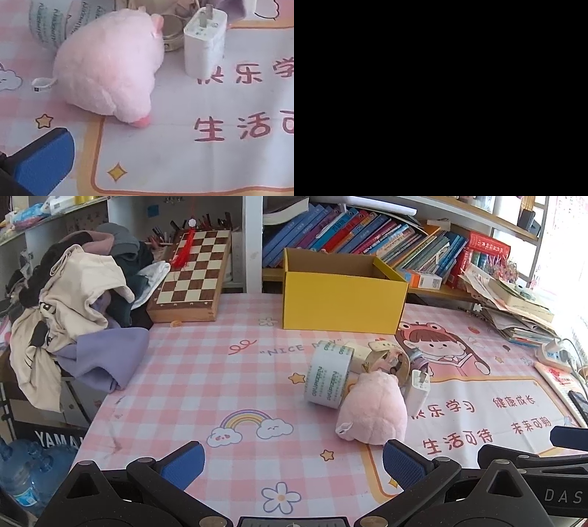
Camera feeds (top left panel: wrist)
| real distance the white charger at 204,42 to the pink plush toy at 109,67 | 8.8cm |
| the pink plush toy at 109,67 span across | 7.9cm |
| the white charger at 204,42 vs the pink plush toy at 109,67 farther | The white charger |
